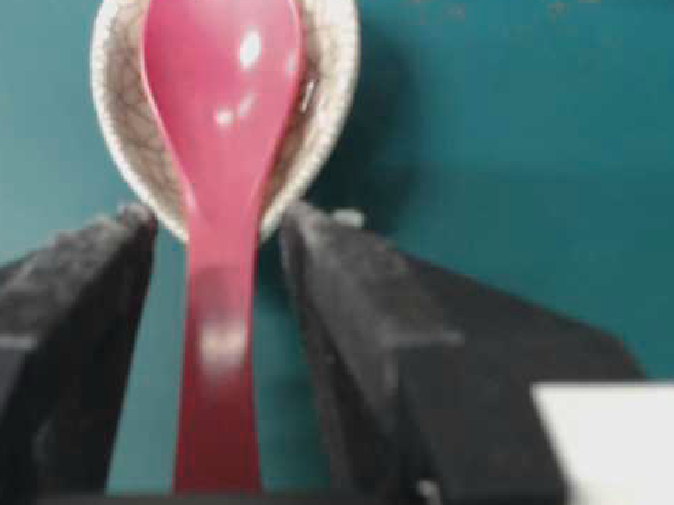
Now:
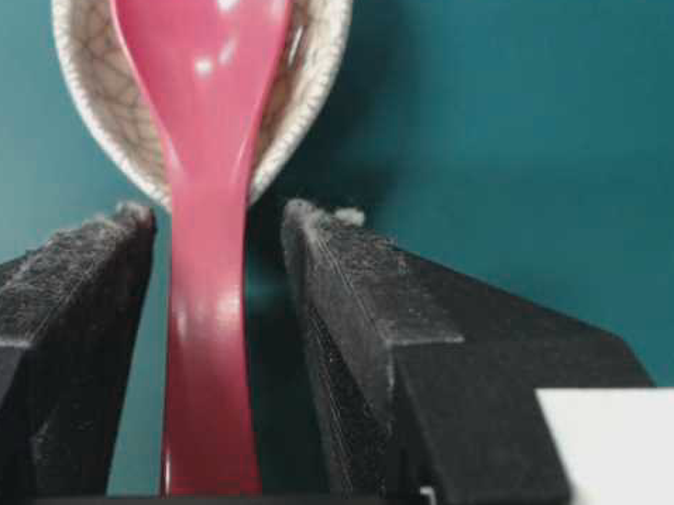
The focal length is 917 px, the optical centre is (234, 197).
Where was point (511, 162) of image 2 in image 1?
[504, 207]
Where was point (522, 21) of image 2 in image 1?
[517, 78]
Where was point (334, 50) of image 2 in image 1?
[342, 103]
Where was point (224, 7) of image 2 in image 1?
[245, 65]
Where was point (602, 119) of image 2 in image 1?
[589, 168]
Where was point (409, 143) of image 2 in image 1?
[411, 187]
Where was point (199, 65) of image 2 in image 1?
[220, 116]
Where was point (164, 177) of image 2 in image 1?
[184, 214]
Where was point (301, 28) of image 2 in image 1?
[312, 83]
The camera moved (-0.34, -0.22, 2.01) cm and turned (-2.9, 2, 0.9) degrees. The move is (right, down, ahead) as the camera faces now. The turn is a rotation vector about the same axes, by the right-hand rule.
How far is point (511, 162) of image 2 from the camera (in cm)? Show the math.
Match in image 1: (504, 207)
Lens distortion: small
Corrected for the turn = (504, 207) rotated by (2.9, -2, -0.9) degrees = (470, 157)
Disparity in x = 470 - 511 = -41 px
Pixels from centre = 470 - 234 = 236 px
Depth = (focal length * move right - pixels from centre * move ahead) / disparity = (917 * (-0.34) - 236 * 2.01) / (-41) = (-311.78 - 474.36) / (-41) = -786.14 / (-41) = 19.2 cm
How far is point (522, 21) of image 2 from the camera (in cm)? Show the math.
Match in image 1: (517, 78)
Lens distortion: small
Corrected for the turn = (517, 78) rotated by (2.9, -2, -0.9) degrees = (482, 28)
Disparity in x = 482 - 522 = -40 px
Pixels from centre = 482 - 234 = 248 px
Depth = (focal length * move right - pixels from centre * move ahead) / disparity = (917 * (-0.34) - 248 * 2.01) / (-40) = (-311.78 - 498.48) / (-40) = -810.26 / (-40) = 20.3 cm
